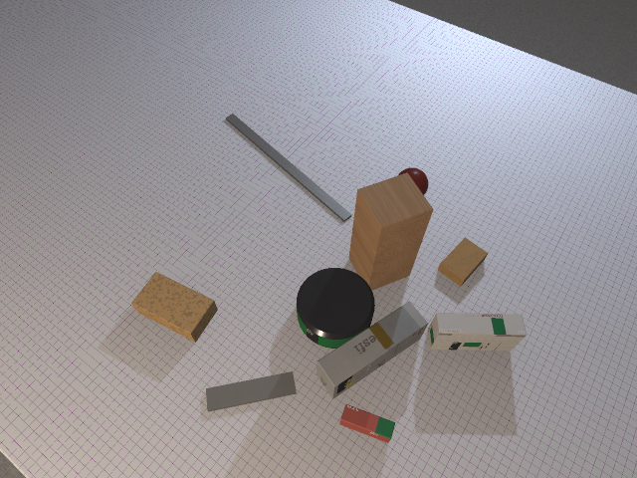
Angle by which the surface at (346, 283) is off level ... 0 deg
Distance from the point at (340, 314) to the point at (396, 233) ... 11 centimeters
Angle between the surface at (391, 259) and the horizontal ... 90 deg
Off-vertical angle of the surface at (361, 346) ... 90 deg
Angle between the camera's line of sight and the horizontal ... 57 deg
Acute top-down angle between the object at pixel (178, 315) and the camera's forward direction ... 64 deg
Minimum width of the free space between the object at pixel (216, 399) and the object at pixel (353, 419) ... 5 centimeters
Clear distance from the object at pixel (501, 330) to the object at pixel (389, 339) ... 1 centimeter
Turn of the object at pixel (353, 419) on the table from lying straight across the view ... 20 deg
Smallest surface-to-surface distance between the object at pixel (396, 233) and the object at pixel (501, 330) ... 7 centimeters
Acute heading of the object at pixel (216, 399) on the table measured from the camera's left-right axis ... 12 deg
